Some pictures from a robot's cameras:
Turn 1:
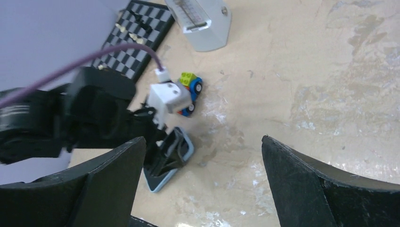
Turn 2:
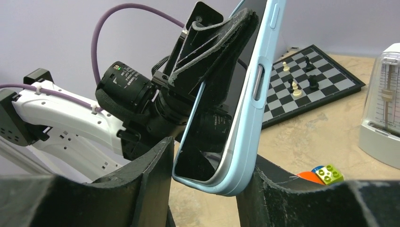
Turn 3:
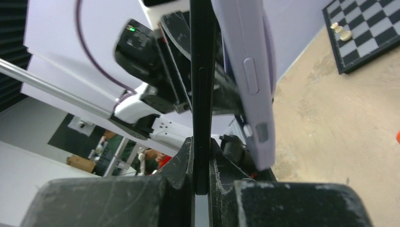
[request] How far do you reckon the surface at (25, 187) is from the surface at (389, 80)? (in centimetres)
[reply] 330.9
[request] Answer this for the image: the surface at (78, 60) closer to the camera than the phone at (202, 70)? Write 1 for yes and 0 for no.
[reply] 0
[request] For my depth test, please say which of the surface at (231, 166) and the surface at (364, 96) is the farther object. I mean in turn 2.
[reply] surface at (364, 96)
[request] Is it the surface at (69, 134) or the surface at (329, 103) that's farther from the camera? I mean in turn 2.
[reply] surface at (329, 103)
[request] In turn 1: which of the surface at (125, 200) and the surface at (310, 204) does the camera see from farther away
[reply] surface at (125, 200)
